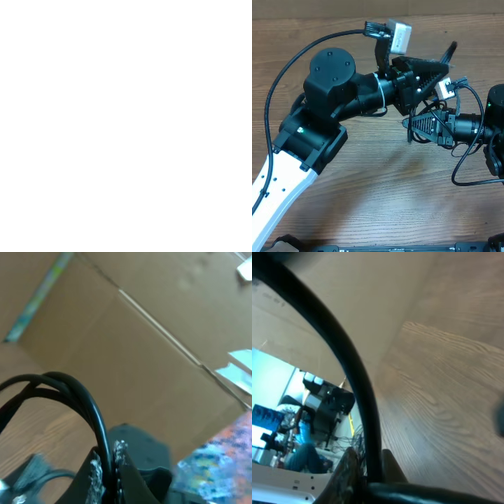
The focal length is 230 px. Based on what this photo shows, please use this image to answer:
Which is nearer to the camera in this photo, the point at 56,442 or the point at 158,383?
the point at 56,442

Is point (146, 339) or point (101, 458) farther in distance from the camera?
point (146, 339)

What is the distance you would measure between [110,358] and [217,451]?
0.523m

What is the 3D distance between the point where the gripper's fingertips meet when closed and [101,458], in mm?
16

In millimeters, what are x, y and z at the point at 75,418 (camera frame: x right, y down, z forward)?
(-190, 150, 838)

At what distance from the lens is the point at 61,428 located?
2.454 ft

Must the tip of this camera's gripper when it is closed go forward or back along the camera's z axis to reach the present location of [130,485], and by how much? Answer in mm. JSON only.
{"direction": "back", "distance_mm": 32}

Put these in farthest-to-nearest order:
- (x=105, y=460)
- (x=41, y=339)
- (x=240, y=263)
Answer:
1. (x=41, y=339)
2. (x=240, y=263)
3. (x=105, y=460)

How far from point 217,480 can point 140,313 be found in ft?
2.259

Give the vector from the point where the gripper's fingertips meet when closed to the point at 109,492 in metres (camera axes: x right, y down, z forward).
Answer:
(0.001, 0.005, -0.018)

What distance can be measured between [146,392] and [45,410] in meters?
0.365

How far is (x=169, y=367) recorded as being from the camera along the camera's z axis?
0.805 metres

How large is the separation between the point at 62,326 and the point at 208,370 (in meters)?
0.557

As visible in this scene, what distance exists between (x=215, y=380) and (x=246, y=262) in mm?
364

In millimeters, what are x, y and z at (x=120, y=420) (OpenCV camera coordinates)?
(-25, 170, 898)

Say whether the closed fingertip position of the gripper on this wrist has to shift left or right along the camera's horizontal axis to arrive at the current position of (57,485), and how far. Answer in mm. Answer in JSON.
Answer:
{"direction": "left", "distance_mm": 173}

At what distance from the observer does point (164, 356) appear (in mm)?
800

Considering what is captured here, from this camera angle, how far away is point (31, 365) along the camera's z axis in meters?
0.892

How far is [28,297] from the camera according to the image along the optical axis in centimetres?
79.8

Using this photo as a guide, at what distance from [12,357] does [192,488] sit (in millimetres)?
872

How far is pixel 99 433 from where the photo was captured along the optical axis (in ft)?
0.278

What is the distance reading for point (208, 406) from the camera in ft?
2.647

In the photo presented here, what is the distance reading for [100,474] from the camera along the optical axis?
69 millimetres

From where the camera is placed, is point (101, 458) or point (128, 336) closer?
point (101, 458)

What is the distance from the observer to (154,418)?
862 mm

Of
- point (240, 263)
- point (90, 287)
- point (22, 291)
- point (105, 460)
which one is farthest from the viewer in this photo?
point (90, 287)

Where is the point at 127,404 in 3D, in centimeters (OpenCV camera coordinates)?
(0.5, 10.3, 87.3)
